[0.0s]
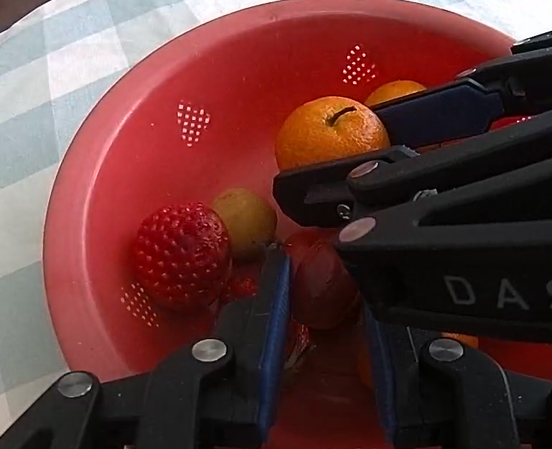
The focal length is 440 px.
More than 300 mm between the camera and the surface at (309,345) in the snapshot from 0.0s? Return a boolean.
false
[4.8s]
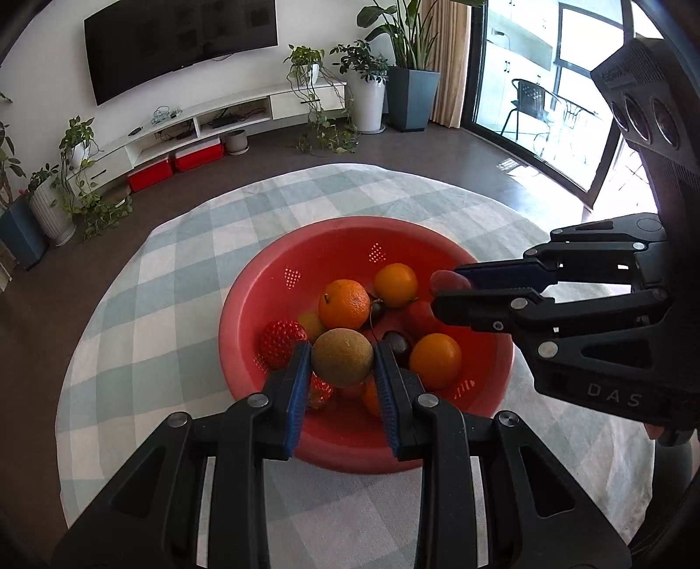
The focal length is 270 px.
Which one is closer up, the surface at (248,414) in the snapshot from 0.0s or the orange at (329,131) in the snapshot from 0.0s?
the surface at (248,414) in the snapshot from 0.0s
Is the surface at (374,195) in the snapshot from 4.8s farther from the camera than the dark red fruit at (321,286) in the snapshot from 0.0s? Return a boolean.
true
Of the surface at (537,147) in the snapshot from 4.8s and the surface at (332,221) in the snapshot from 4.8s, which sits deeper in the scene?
the surface at (537,147) in the snapshot from 4.8s
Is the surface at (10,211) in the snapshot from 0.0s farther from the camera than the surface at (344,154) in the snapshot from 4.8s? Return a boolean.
false
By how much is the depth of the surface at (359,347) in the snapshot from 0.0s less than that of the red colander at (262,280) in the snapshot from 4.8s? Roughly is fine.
54 mm
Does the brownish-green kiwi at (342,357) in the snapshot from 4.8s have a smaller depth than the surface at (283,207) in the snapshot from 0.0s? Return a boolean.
true
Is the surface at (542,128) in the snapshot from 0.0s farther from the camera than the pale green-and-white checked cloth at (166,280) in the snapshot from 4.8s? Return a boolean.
false
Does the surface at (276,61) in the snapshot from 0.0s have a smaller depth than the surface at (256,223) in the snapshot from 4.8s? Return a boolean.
true
